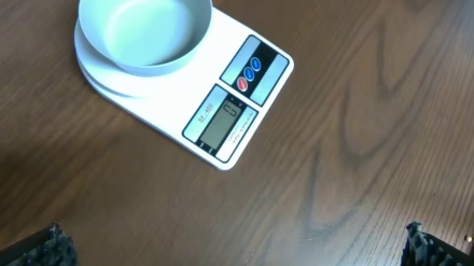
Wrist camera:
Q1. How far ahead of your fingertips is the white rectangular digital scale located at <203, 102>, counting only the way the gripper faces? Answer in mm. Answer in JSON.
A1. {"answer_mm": 267}

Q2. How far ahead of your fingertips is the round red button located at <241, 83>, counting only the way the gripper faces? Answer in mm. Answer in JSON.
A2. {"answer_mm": 291}

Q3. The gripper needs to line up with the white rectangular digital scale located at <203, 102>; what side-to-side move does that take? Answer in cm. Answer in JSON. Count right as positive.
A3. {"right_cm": -3.9}

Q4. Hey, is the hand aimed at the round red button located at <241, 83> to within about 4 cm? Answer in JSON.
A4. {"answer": false}

